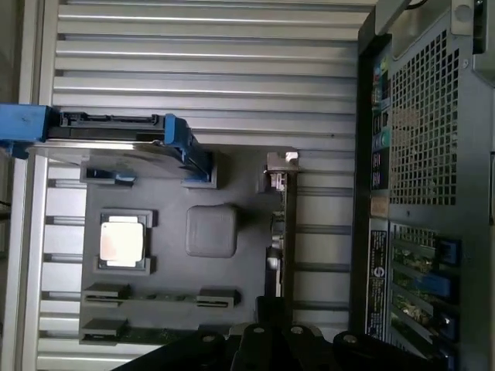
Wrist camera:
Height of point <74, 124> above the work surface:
6.1 in.
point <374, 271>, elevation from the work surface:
0.7 in.
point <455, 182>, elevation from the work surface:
5.5 in.
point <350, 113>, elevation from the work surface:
0.0 in.
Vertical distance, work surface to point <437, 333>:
5.3 in.
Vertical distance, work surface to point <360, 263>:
0.7 in.
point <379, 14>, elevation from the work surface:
2.6 in.
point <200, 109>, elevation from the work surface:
0.0 in.
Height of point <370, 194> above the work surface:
0.8 in.
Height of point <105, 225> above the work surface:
0.8 in.
